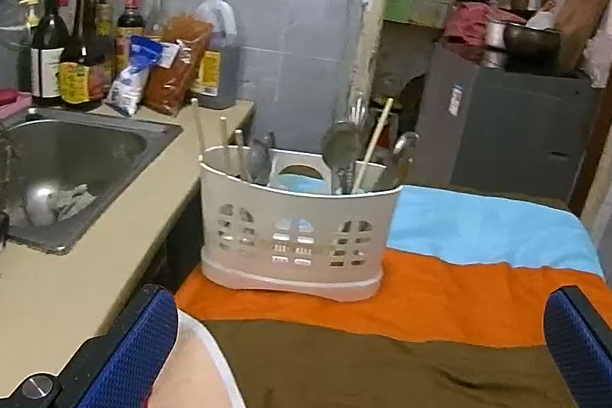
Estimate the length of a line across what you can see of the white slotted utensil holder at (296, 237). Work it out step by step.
True span ≈ 17.7 cm
Edges: (203, 212), (387, 234)
Span in the image = √((387 − 203)² + (234 − 212)²) = 185 px
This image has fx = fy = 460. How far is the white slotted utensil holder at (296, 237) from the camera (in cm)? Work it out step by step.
Distance = focal length × true span ÷ span in the image = 460 × 17.7 ÷ 185 = 44.0 cm
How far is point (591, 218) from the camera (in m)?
1.172
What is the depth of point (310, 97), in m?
1.024
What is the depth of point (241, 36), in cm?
96.5
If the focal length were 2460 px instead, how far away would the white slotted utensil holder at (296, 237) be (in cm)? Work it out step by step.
Distance = focal length × true span ÷ span in the image = 2460 × 17.7 ÷ 185 = 235.4 cm
